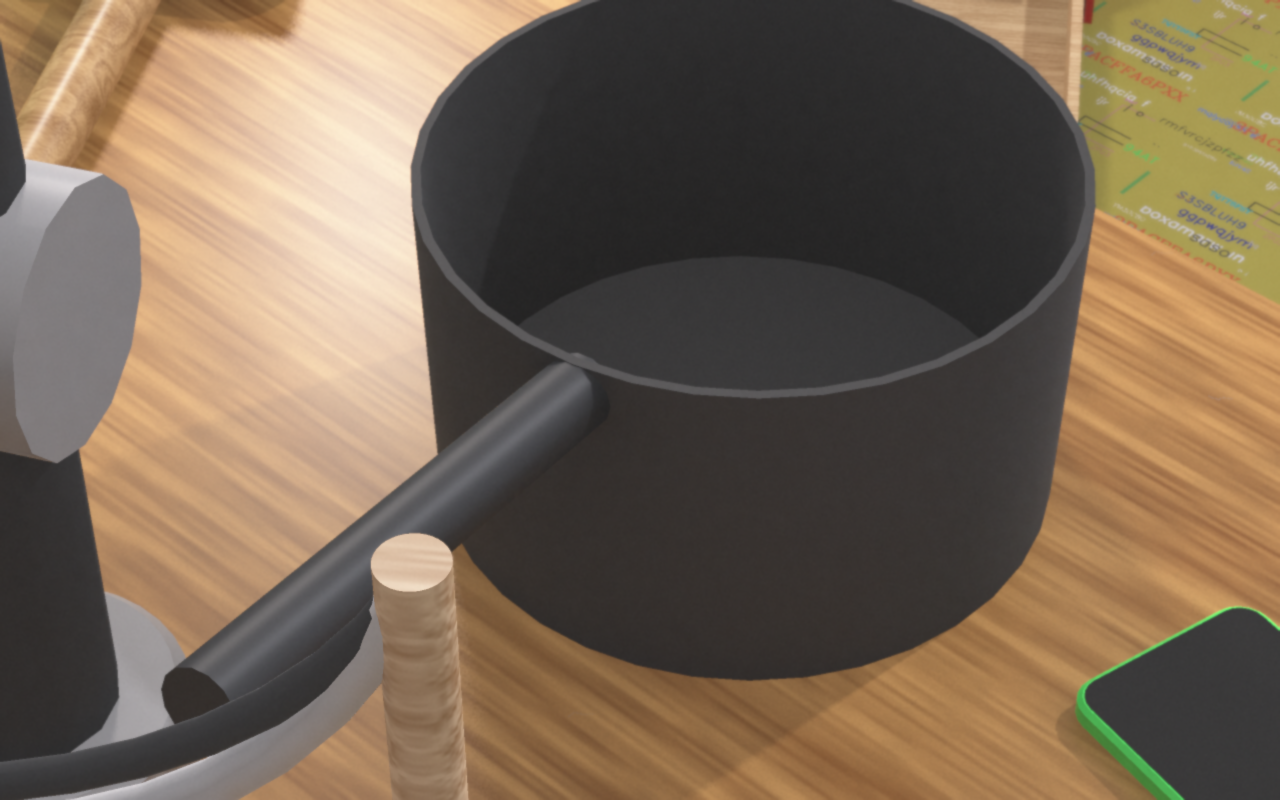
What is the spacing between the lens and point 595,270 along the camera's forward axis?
3.321 feet

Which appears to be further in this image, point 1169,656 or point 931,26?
point 931,26

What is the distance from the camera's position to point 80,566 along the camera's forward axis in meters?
0.79

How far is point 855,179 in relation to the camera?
0.99 metres

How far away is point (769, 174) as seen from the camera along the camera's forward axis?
1.00 metres

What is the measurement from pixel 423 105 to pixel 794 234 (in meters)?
0.16

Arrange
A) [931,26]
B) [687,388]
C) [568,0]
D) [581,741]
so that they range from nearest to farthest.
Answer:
[687,388] < [581,741] < [931,26] < [568,0]

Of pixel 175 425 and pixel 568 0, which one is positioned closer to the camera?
pixel 175 425

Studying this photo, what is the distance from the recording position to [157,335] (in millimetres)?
1002

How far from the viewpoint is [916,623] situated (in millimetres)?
889

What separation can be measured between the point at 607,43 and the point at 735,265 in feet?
0.34

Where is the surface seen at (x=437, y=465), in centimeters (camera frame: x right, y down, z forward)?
(-5.2, 1.7, 77.2)

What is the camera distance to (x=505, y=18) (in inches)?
44.73

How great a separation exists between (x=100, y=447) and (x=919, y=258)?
0.27 m

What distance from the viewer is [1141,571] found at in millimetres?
920

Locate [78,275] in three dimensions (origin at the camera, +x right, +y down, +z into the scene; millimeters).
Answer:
(-135, -30, 724)

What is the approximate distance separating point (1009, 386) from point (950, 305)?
15.6 cm
